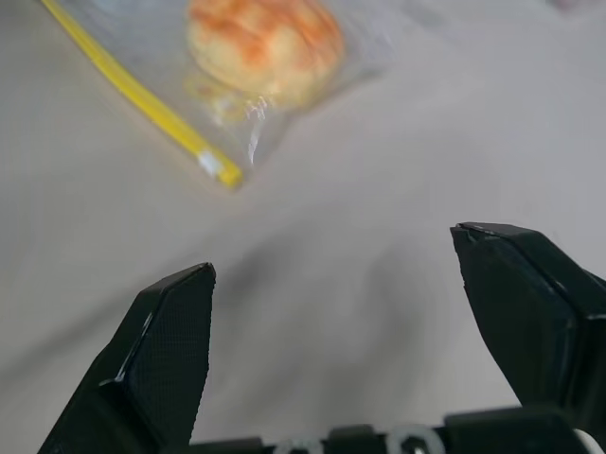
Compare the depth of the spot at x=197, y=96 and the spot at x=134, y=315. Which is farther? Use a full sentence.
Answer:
Of the pair the spot at x=197, y=96 and the spot at x=134, y=315, the one farther out is the spot at x=197, y=96.
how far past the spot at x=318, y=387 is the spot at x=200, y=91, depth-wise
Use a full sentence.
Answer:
The range offset of the spot at x=200, y=91 beyond the spot at x=318, y=387 is 2.6 inches.
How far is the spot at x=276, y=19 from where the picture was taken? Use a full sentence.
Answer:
Seen from the camera, the spot at x=276, y=19 lies at a depth of 8.3 inches.
